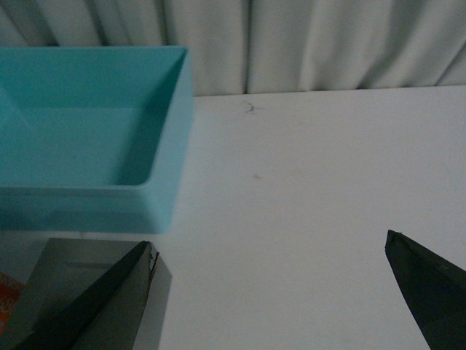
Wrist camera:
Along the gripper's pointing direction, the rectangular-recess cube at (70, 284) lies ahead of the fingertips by 7 cm.
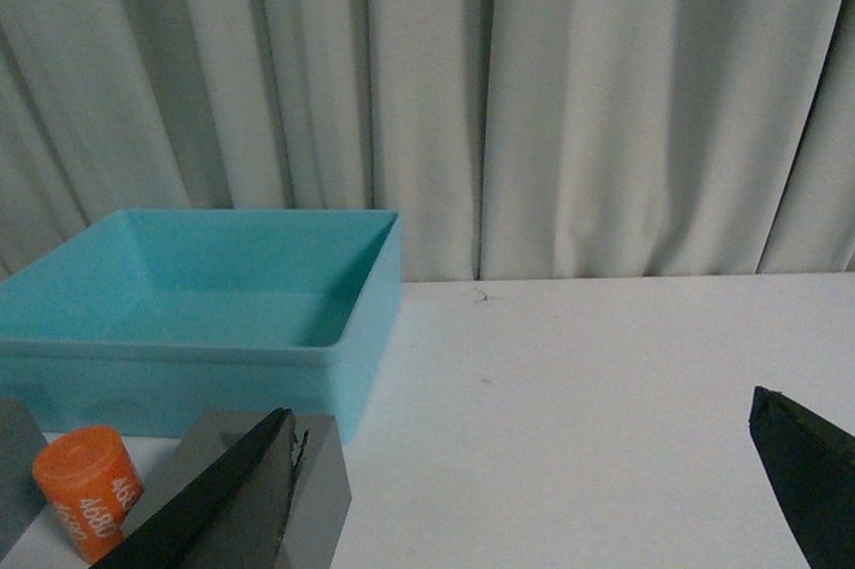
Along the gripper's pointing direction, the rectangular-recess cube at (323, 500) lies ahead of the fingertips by 15 cm.
